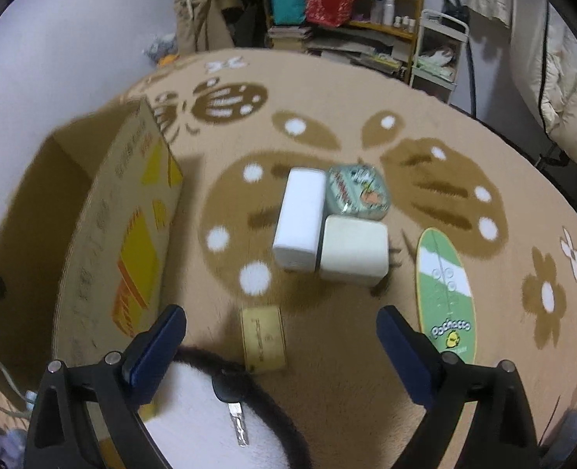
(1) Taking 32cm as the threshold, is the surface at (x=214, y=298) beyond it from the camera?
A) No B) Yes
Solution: A
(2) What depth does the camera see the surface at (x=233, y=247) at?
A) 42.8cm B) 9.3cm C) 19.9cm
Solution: C
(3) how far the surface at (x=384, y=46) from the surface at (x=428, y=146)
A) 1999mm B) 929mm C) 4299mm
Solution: B
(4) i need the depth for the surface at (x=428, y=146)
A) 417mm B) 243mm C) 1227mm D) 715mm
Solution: B
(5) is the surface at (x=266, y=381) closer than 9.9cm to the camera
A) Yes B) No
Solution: B
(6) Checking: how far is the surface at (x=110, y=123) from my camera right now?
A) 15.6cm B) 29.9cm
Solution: A
